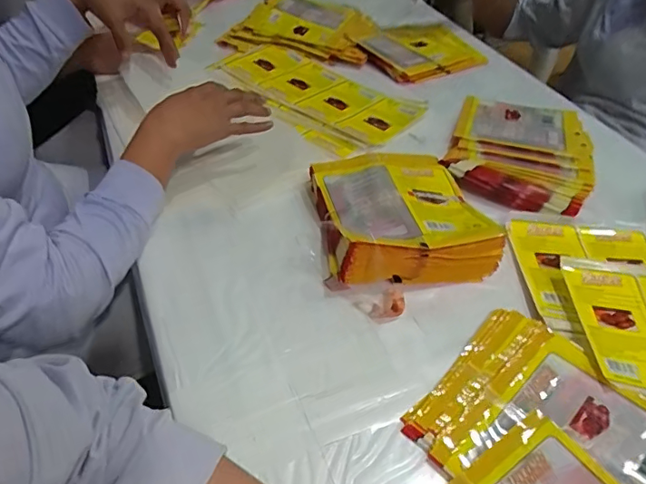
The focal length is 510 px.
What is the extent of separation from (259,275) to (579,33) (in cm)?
93.0

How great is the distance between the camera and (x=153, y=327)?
1.606 feet

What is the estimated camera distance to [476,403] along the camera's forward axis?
44.6 cm

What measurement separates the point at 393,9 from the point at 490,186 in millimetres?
641

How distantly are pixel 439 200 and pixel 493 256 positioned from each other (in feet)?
0.31

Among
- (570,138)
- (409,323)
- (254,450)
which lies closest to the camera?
(254,450)

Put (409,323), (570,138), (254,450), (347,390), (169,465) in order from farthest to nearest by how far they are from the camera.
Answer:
(570,138) > (409,323) > (347,390) > (254,450) > (169,465)

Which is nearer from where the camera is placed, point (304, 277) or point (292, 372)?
point (292, 372)

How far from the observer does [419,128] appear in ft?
2.58

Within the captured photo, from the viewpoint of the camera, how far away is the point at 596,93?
39.60 inches

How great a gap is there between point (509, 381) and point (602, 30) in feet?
2.87

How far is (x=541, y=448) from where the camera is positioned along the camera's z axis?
41.0 cm

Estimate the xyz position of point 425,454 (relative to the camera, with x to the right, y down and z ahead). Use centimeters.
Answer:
(8.3, 17.2, 41.6)

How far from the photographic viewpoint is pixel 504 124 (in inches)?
30.90

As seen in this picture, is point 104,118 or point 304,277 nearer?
point 304,277

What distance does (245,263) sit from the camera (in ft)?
1.84

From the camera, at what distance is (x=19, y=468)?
256 mm

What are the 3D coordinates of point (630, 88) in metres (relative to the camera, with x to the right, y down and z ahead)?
(0.571, -0.286, 0.957)

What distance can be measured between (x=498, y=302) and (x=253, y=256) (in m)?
0.27

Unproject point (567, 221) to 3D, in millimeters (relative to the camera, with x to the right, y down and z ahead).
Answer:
(300, -25, 631)

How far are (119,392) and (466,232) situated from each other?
1.244 ft

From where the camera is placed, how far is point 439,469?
0.41 meters

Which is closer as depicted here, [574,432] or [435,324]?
[574,432]
